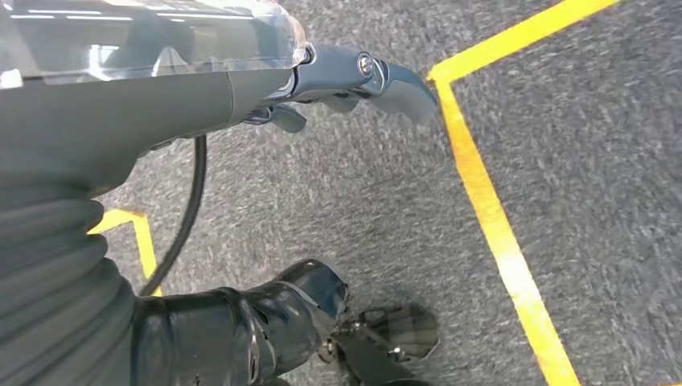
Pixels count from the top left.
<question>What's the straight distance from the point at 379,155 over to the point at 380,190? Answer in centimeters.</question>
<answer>2.9</answer>
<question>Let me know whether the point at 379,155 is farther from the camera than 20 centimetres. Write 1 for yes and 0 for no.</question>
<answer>1</answer>
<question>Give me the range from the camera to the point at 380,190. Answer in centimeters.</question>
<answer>29.0</answer>
